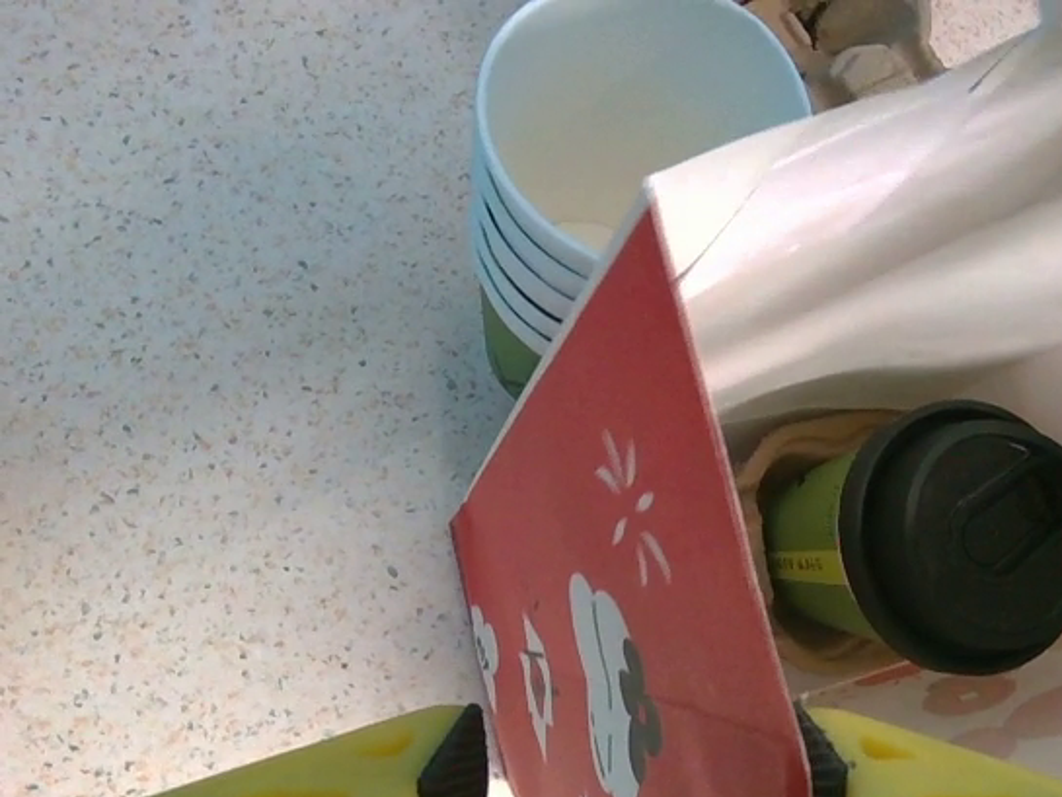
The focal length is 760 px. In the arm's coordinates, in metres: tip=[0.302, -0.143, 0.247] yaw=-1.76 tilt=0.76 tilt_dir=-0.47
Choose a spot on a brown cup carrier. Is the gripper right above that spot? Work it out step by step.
Brown cup carrier: at (854, 49)
Going straight down, the gripper lands at: (491, 684)
Offset right in the image ≈ 0.125 m
Offset up in the image ≈ 0.250 m
Image right, in the arm's axes = (cos(yaw), sin(yaw)) = (cos(-1.76), sin(-1.76)) = (-0.188, -0.982)
Image up, in the arm's axes = (-sin(yaw), cos(yaw)) = (0.982, -0.188)
Move = offset right · image right + offset up · image up = 0.125 · (-0.188, -0.982) + 0.250 · (0.982, -0.188) = (0.222, -0.170) m
Goal = tip + move = (0.302, -0.143) + (0.222, -0.170) = (0.524, -0.313) m
Length of the move = √(0.222² + (-0.170)²) = 0.280 m
Lined up (within 0.02 m)? 0.280 ≥ 0.02, so no
